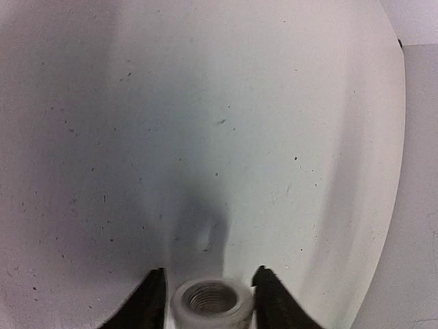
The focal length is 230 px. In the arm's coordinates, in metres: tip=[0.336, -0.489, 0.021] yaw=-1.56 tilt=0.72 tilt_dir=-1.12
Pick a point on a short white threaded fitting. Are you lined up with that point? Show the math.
Short white threaded fitting: at (211, 301)
Going straight down, the gripper lands at: (193, 262)
Offset right in the image ≈ 0.001 m
Offset up in the image ≈ -0.018 m
Image right, in the arm's axes = (cos(yaw), sin(yaw)) = (cos(-1.56), sin(-1.56)) = (0.011, -1.000)
Image up, in the arm's axes = (-sin(yaw), cos(yaw)) = (1.000, 0.011)
Move = offset right × image right + offset up × image up = 0.001 × (0.011, -1.000) + (-0.018) × (1.000, 0.011) = (-0.018, -0.001) m
Goal = tip + move = (0.336, -0.489) + (-0.018, -0.001) = (0.318, -0.490) m
Length of the move = √((-0.018)² + (-0.001)²) = 0.018 m
Lined up (within 0.02 m)? 0.018 < 0.02, so yes
